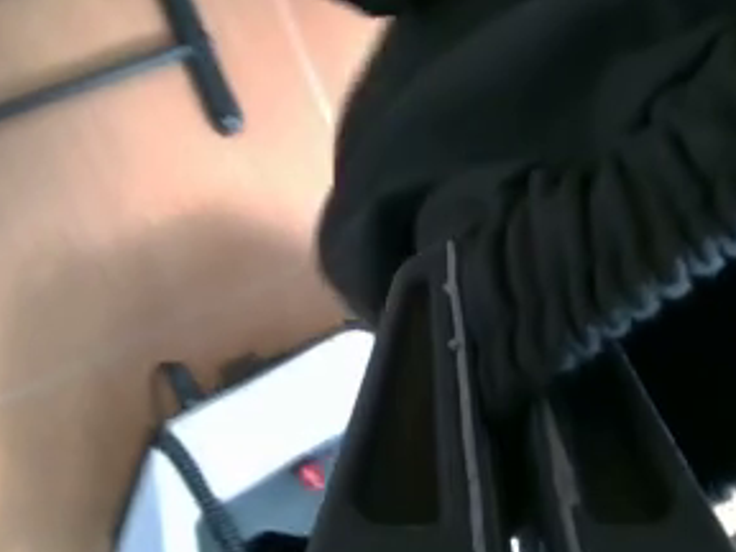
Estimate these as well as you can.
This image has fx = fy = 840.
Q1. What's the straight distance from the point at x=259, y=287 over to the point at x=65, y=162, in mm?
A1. 290 mm

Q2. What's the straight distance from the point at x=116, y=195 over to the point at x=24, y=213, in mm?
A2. 112 mm

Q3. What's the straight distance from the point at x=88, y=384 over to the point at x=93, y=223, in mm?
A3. 205 mm

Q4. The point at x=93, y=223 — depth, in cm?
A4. 109.2 cm

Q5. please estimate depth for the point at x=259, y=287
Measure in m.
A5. 1.133 m

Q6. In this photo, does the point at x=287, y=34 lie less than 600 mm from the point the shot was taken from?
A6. Nope

